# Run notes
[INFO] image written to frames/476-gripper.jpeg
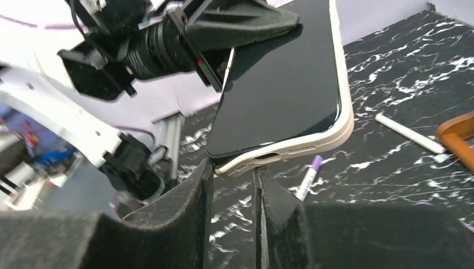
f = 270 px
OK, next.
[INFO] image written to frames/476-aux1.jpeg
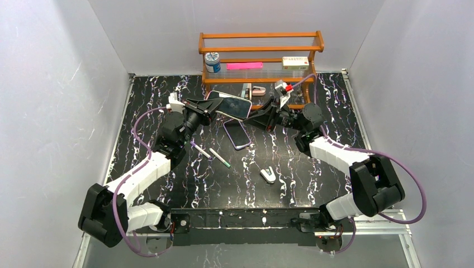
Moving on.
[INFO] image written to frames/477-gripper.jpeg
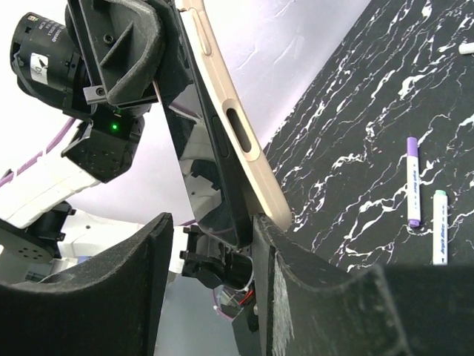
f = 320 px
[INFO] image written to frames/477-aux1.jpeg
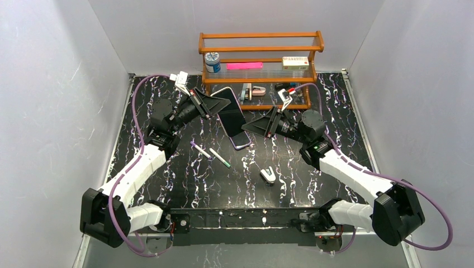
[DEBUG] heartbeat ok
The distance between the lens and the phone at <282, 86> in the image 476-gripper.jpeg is 0.14 meters.
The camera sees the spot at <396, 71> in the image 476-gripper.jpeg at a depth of 0.55 meters.
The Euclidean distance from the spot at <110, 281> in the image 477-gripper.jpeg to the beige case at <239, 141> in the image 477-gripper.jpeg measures 0.08 meters.
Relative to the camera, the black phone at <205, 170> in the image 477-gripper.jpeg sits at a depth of 0.15 meters.
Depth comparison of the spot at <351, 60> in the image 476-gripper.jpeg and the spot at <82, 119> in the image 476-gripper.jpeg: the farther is the spot at <351, 60> in the image 476-gripper.jpeg.
